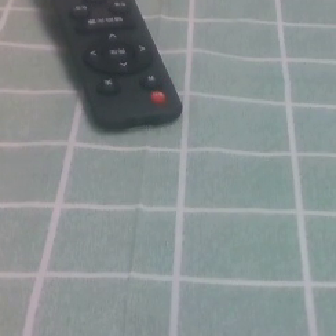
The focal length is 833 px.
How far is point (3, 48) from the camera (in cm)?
43.1
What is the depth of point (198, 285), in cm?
31.7
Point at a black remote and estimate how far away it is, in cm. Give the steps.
Location: (108, 33)
Edges: (68, 48), (143, 21)
Span in pixels = sqrt((143 - 68)^2 + (48 - 21)^2) = 80 px
True span: about 4.2 cm
Distance = focal length * true span / span in pixels = 833 * 4.2 / 80 = 43.7 cm
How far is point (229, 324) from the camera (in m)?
0.30
